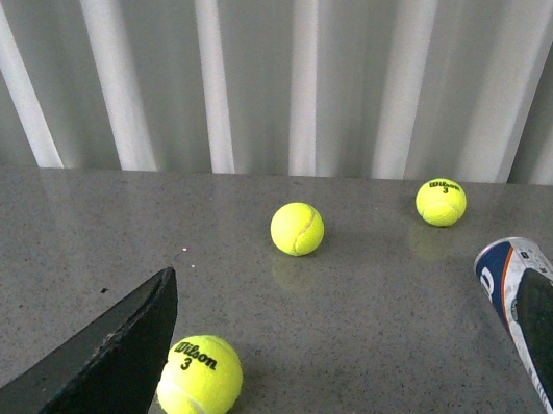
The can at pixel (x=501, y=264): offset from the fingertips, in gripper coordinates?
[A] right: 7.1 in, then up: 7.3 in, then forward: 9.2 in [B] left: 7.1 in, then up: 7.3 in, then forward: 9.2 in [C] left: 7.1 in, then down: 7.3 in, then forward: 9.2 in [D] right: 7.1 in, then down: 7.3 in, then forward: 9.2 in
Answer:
D
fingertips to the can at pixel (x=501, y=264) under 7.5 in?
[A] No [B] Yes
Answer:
A
